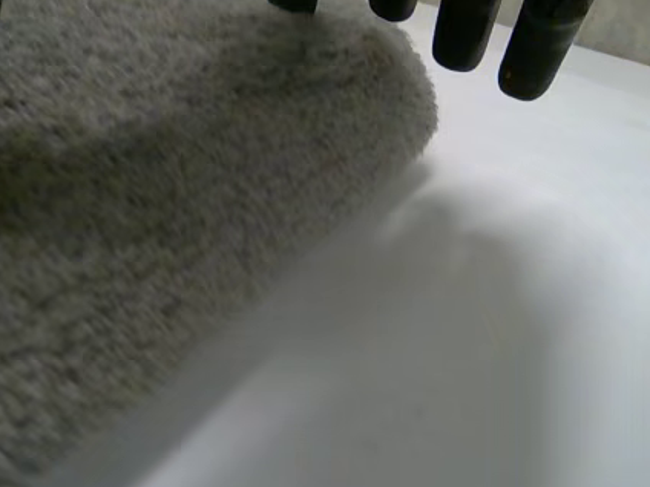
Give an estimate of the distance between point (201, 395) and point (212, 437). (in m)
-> 0.011m.
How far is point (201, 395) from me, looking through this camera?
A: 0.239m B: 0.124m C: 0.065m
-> B
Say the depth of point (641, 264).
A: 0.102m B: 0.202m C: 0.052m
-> B
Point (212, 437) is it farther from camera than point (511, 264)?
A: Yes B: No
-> B
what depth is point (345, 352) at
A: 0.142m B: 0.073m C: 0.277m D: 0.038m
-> A
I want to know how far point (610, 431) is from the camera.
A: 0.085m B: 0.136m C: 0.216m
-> B
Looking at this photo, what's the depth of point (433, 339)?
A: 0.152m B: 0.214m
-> A
